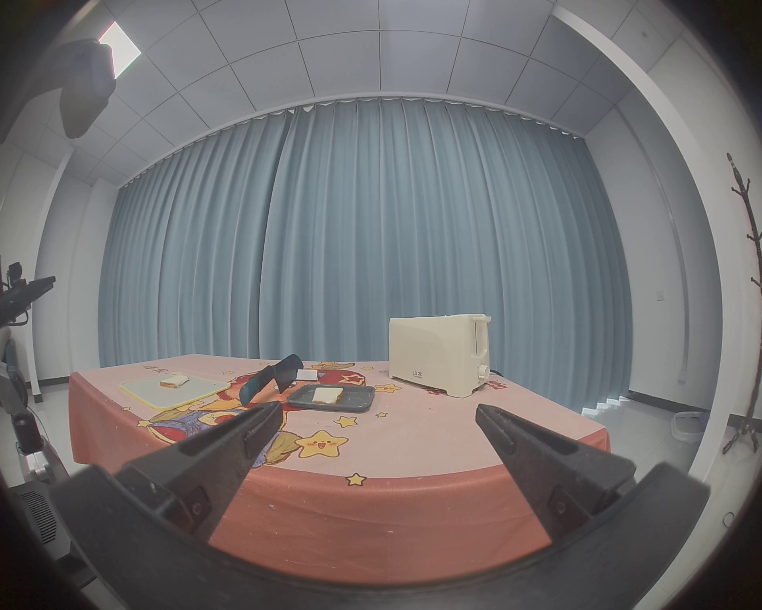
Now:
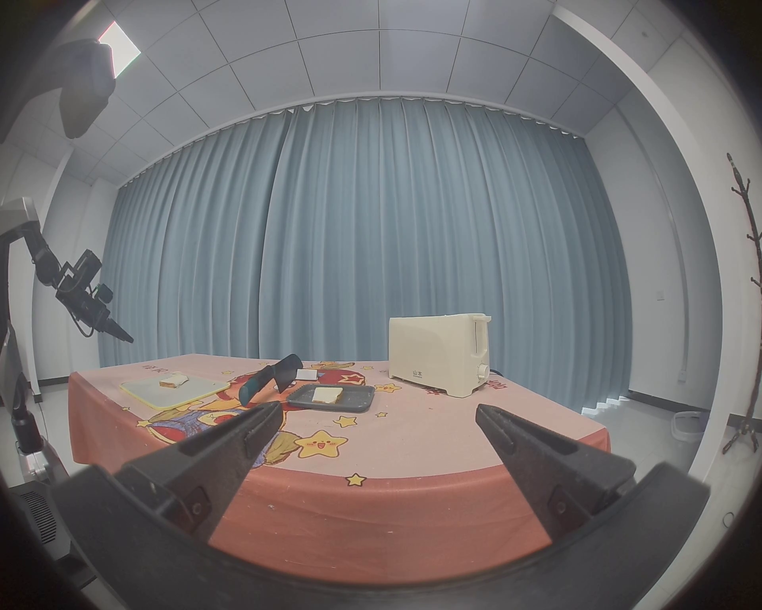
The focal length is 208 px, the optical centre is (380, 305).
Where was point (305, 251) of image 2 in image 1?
[305, 252]
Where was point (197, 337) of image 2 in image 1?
[197, 338]
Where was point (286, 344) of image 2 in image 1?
[287, 345]
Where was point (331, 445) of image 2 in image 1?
[332, 445]
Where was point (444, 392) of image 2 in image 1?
[444, 392]
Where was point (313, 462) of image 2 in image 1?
[313, 462]
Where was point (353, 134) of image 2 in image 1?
[353, 135]
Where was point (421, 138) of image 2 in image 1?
[421, 138]
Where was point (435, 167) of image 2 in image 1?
[436, 167]
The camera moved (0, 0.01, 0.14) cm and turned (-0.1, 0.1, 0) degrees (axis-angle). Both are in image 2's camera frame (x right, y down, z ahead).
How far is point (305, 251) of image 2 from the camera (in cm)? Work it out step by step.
In image 1: (305, 252)
Lens distortion: small
Corrected for the turn = (305, 252) rotated by (0.1, -0.1, 0) degrees = (305, 252)
Parallax in y = 252 - 251 = 1 px, too small to triangulate
Depth by eye ≈ 130.9 cm
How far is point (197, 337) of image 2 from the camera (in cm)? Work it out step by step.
In image 1: (197, 338)
Lens distortion: too large to triangulate
Depth by eye ≈ 128.4 cm
